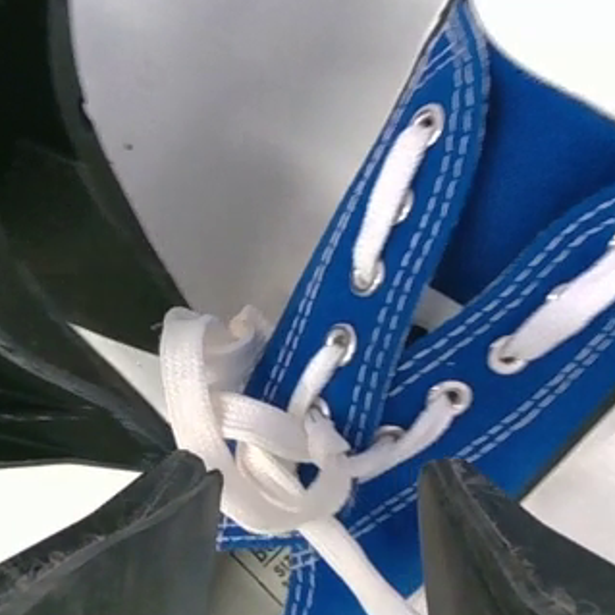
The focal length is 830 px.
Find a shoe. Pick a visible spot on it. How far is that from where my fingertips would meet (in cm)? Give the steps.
Where the fingertips would meet: at (314, 465), depth ≈ 14.9 cm
Shoe: at (583, 162), depth ≈ 16.7 cm
Forward = object depth − fingertip depth = 16.7 − 14.9 = 1.8 cm
Right of the fingertips ≈ 5.4 cm
Down from the fingertips ≈ -5.9 cm
Total distance = √(forward² + right² + down²) = √(1.8² + 5.4² + (-5.9)²) = 8.2 cm
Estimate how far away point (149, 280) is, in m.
0.228
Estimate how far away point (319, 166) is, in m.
0.236
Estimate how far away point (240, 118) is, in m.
0.243
